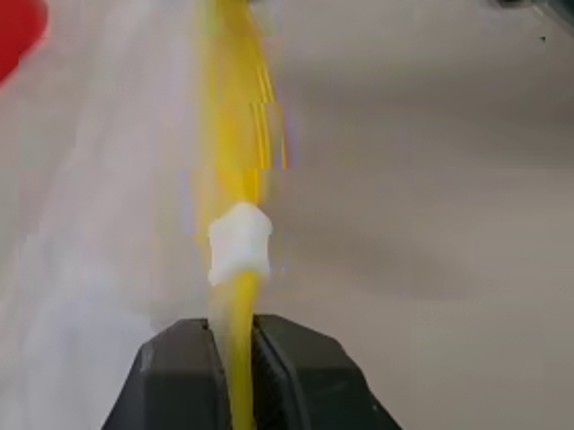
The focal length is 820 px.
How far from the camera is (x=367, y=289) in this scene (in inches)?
8.68

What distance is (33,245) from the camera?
11.65 inches

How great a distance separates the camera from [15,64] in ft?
1.341

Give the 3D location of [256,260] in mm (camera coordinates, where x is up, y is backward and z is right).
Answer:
(-6, -100, -4)

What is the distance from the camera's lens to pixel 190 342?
0.084 metres

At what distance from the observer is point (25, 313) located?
271mm

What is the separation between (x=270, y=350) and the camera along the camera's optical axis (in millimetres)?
83

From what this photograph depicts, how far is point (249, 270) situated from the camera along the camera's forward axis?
99 millimetres

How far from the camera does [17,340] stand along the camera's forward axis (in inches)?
10.35

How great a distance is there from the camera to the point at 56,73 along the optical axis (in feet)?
1.270
